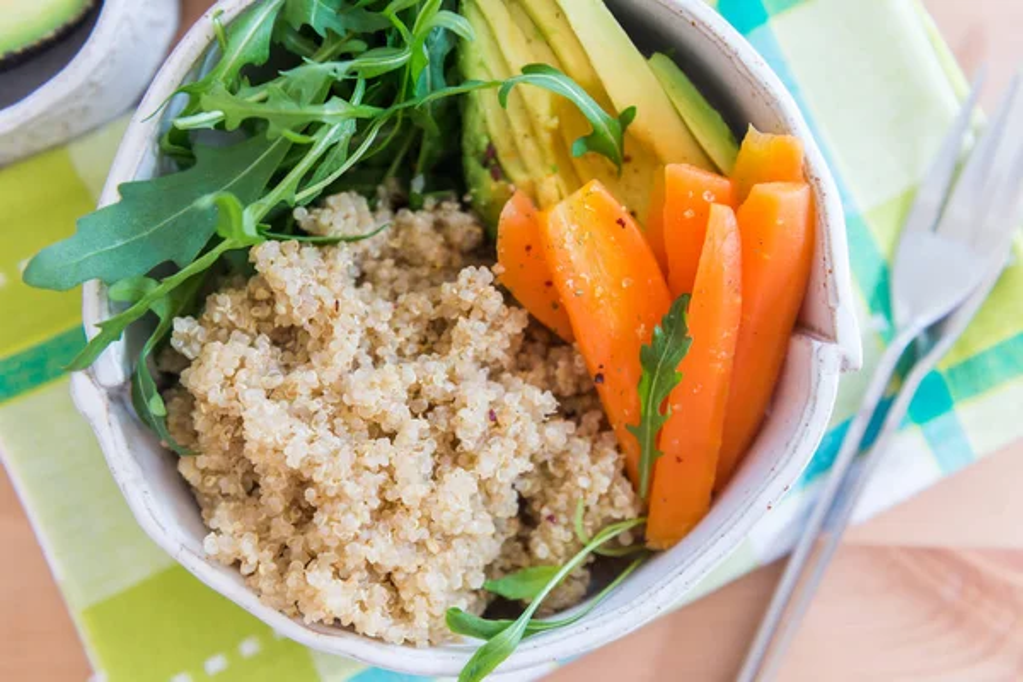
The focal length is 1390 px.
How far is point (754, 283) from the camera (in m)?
0.273
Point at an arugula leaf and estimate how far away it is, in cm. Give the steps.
Pixel: (157, 217)
Endpoints: (31, 285), (287, 145)
Size in the image = sqrt((287 - 31)^2 + (285 - 145)^2) = 292 px
Physical size ≈ 5.6 cm
Distance = focal length * physical size / size in the image = 1390 * 5.6 / 292 = 26.7 cm
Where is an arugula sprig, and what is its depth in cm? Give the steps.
Pixel: (658, 384)
Endpoints: (640, 495), (681, 295)
Size in the image = sqrt((681 - 640)^2 + (495 - 295)^2) = 204 px
Physical size ≈ 3.9 cm
Distance = focal length * physical size / size in the image = 1390 * 3.9 / 204 = 26.6 cm
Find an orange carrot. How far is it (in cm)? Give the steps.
Pixel: (698, 389)
Endpoints: (667, 546), (732, 212)
Size in the image = sqrt((732 - 667)^2 + (546 - 212)^2) = 340 px
Physical size ≈ 6.8 cm
Distance = focal length * physical size / size in the image = 1390 * 6.8 / 340 = 27.8 cm
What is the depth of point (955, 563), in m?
0.336
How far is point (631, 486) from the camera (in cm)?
28.5
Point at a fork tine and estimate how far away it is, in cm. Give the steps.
Pixel: (943, 166)
Endpoints: (916, 229), (984, 67)
Size in the image = sqrt((984 - 916)^2 + (229 - 67)^2) = 176 px
Physical size ≈ 4.1 cm
Distance = focal length * physical size / size in the image = 1390 * 4.1 / 176 = 32.4 cm
